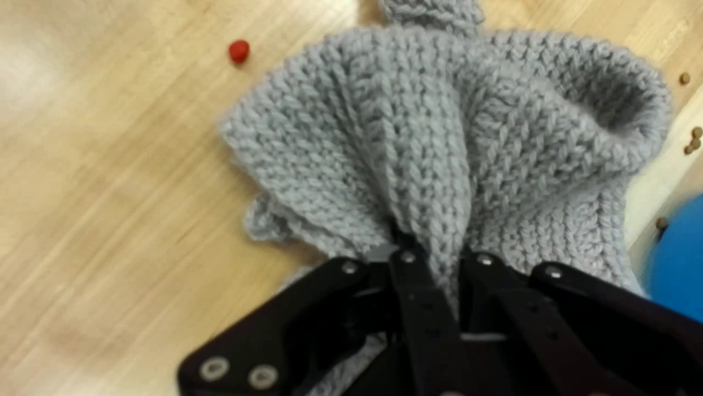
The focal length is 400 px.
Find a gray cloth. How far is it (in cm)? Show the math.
Location: (323, 148)
Edge pixels: (254, 89), (624, 206)
Span in the image = √((624 - 254)² + (206 - 89)²) = 388 px
Actual span ≈ 14.9 cm
Depth = focal length × actual span / span in the image = 400 × 14.9 / 388 = 15.4 cm
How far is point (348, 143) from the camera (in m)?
0.140
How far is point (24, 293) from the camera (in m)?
0.137
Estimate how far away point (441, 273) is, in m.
0.134
